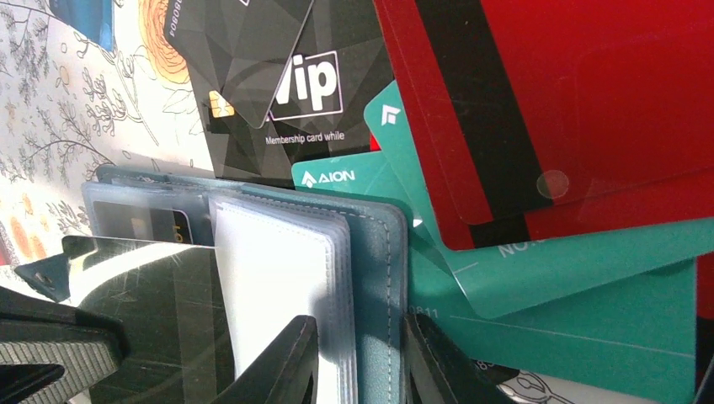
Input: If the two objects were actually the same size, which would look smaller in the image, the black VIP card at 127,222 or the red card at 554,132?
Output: the black VIP card
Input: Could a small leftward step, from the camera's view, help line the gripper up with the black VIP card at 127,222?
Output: yes
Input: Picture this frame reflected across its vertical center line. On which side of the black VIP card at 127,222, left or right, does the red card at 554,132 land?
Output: left
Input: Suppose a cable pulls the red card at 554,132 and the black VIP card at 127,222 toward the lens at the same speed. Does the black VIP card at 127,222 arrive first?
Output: no
